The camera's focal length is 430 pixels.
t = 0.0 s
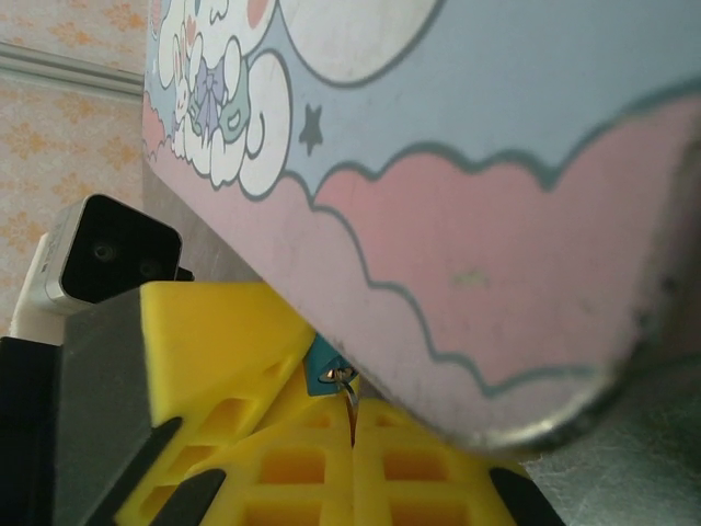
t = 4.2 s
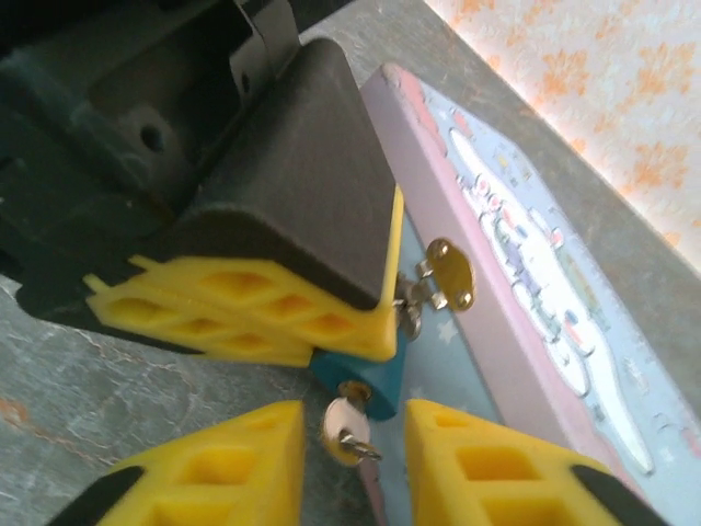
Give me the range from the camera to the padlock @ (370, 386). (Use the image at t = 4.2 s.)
3.9 inches
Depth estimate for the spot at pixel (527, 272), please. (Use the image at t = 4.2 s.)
5.8 inches
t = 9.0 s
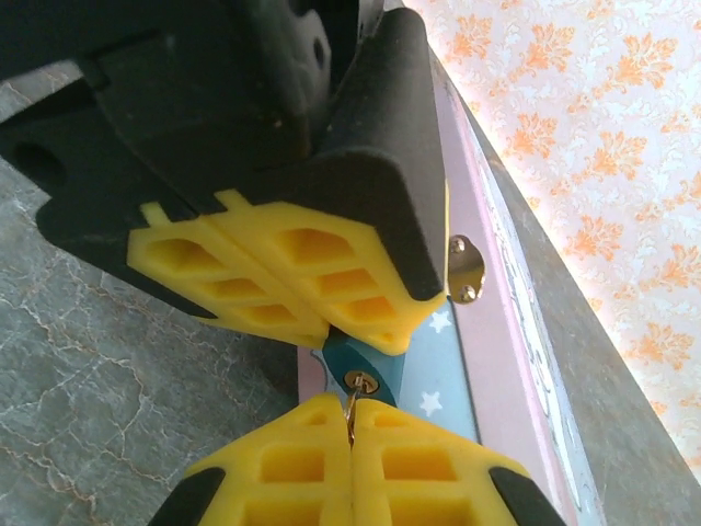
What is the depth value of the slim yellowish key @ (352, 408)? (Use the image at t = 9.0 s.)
3.4 inches
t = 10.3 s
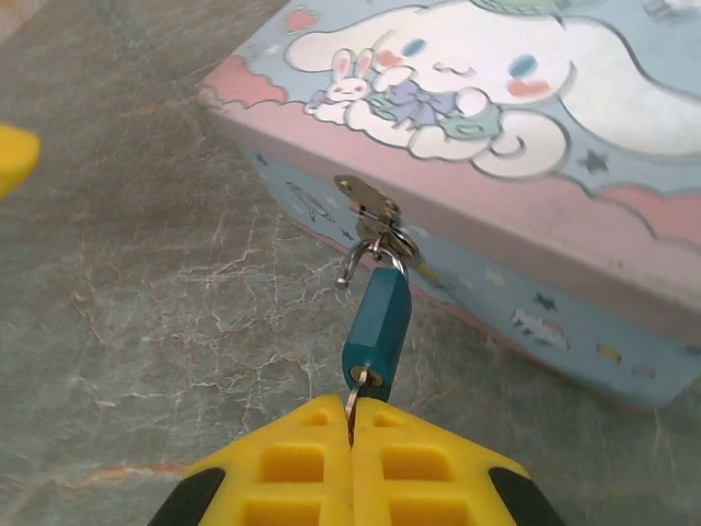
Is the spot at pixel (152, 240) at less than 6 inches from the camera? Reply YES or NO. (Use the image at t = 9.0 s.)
YES
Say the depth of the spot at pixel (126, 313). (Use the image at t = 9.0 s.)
6.5 inches
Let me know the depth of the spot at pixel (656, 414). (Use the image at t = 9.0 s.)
19.0 inches
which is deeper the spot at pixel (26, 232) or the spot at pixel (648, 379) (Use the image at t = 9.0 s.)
the spot at pixel (648, 379)
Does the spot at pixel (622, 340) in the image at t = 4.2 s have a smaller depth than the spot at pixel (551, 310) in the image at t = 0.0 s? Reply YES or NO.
NO
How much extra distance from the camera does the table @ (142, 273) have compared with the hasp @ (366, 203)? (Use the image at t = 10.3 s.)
3.8 inches
